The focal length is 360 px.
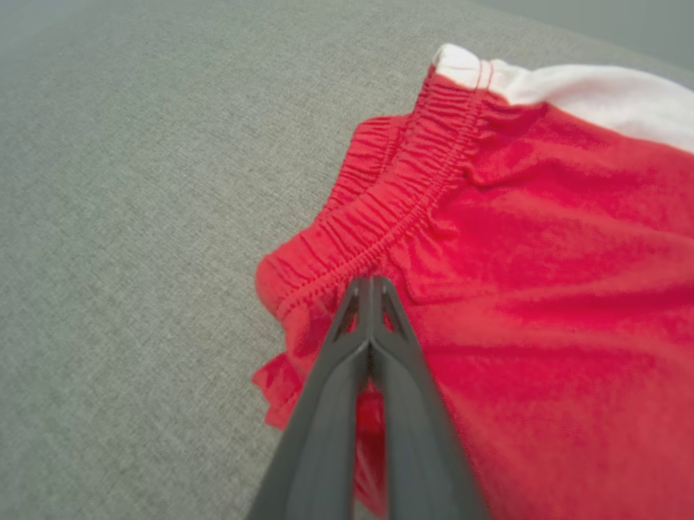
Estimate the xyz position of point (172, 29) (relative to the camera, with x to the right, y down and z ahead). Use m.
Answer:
(-0.128, -0.170, 0.258)

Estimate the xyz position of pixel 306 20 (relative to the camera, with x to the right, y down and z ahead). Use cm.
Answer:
(-2.9, -16.8, 24.6)

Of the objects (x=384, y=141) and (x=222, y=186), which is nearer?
(x=384, y=141)

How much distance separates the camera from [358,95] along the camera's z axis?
0.194 metres

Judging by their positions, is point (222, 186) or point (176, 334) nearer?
point (176, 334)

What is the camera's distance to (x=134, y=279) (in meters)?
0.151

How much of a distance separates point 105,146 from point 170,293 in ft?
0.360

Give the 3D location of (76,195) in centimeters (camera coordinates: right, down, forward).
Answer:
(-13.7, -3.3, 18.0)

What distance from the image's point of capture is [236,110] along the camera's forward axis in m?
0.198

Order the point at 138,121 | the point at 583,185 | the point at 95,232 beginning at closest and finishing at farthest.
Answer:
the point at 583,185
the point at 95,232
the point at 138,121

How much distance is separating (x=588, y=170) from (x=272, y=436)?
13.5 centimetres

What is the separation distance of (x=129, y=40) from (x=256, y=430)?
291mm

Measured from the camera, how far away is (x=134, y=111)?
20.9 centimetres

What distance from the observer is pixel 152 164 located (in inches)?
7.22

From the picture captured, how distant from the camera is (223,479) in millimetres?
112

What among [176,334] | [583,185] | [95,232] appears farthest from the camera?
[95,232]

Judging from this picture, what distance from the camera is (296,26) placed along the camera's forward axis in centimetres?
24.2

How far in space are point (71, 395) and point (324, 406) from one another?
0.124 metres

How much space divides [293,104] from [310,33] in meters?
0.078

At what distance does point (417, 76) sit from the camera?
20.1cm

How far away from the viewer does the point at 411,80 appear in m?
0.199

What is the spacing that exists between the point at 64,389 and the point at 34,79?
0.245 meters

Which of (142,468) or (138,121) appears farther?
(138,121)
